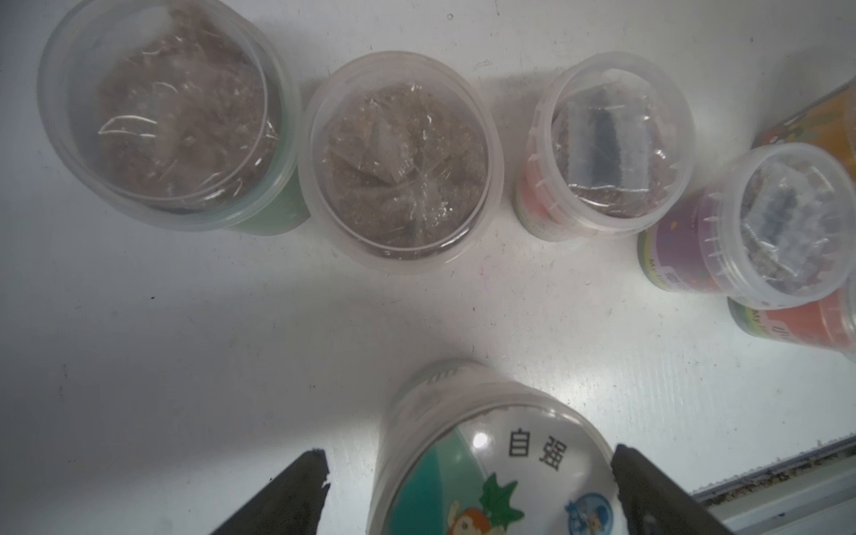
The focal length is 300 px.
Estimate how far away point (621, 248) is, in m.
0.19
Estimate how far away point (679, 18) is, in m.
0.20
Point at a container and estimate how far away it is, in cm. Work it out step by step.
Pixel: (611, 143)
Edges: (529, 132), (691, 172)
Apparent span = √((691 - 529)² + (172 - 132)²) = 167 px
Actual span ≈ 7.3 cm
Depth = focal length · actual span / apparent span = 300 · 7.3 / 167 = 13.1 cm
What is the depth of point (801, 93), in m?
0.21
